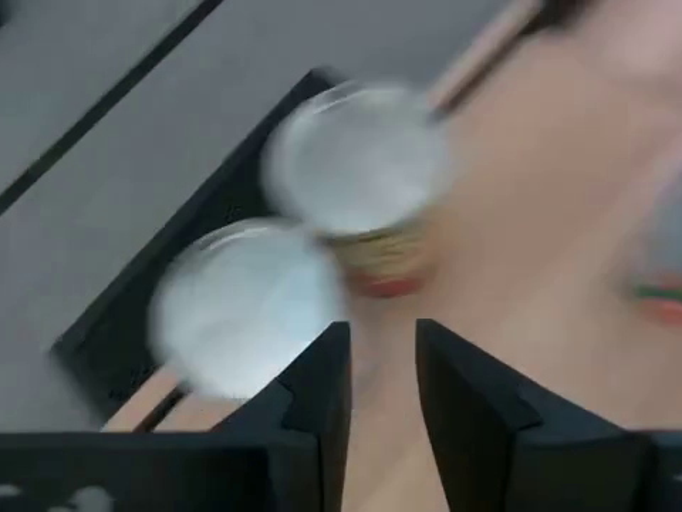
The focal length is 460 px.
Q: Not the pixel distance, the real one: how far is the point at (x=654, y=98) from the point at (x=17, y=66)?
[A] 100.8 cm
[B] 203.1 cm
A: B
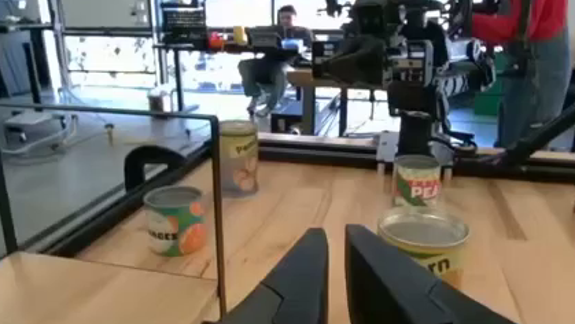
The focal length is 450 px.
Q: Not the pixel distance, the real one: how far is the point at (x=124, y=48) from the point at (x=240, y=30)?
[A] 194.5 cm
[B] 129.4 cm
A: B
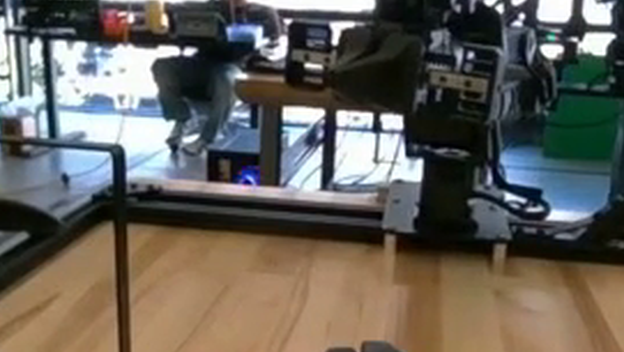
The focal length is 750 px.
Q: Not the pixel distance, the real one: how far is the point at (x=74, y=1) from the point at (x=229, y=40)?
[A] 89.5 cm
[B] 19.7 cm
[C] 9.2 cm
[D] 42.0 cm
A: A
